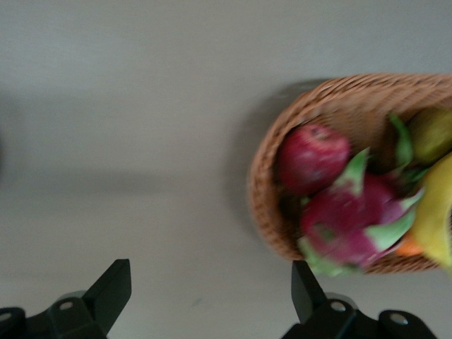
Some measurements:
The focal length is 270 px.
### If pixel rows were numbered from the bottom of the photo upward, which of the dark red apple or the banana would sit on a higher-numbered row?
the dark red apple

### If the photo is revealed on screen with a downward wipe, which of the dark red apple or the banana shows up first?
the dark red apple

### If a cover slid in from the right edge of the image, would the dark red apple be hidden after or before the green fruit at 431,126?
after

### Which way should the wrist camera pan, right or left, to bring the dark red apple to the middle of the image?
right

